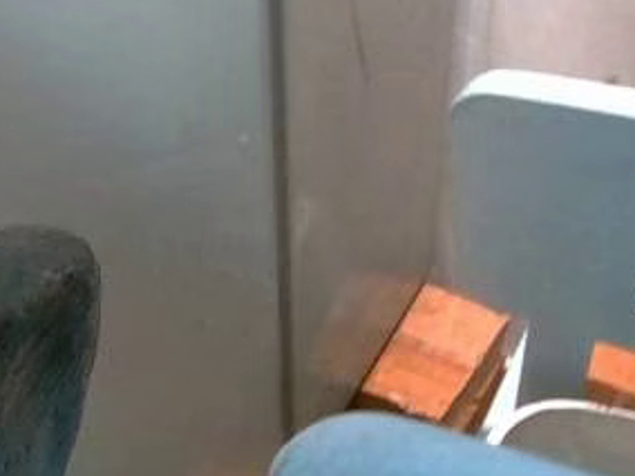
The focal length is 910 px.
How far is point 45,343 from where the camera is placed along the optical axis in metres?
0.080

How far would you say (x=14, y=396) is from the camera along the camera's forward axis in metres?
0.073

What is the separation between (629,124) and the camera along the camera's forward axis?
491 millimetres

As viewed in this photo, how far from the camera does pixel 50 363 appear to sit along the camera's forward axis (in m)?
0.081
